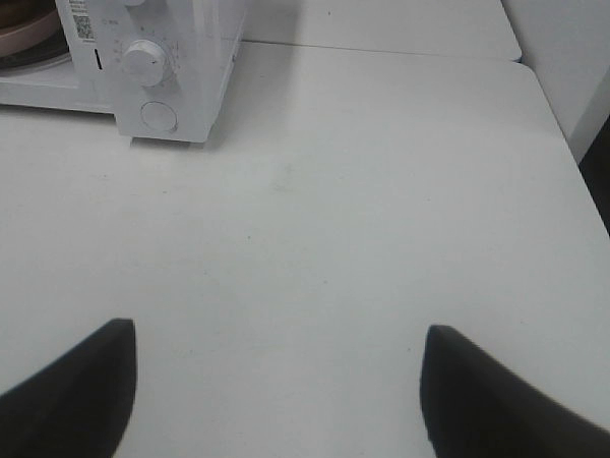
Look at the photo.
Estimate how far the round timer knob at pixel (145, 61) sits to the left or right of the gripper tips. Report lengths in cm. 11.4 left
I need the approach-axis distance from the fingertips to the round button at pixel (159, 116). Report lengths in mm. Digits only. 412
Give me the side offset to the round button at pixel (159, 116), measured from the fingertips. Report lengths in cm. 11.7 left
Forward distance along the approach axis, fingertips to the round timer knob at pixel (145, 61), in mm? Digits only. 367
